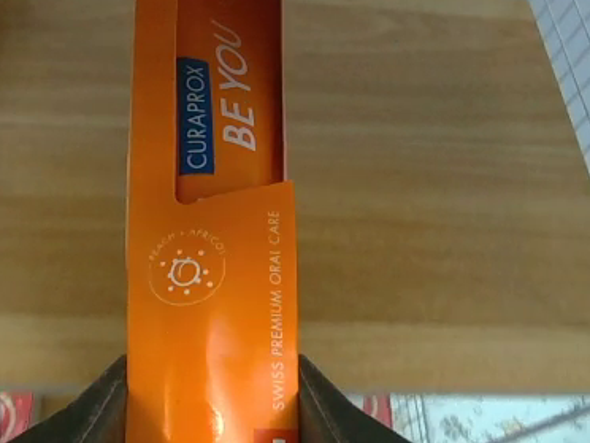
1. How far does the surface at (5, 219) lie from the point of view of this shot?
0.196 metres
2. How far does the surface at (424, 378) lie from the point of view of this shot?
0.199 metres
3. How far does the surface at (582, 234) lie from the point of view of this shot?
0.246 metres
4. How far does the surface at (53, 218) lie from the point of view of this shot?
0.200 metres
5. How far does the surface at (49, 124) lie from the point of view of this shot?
0.219 metres
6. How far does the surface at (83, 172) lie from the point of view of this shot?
0.212 metres
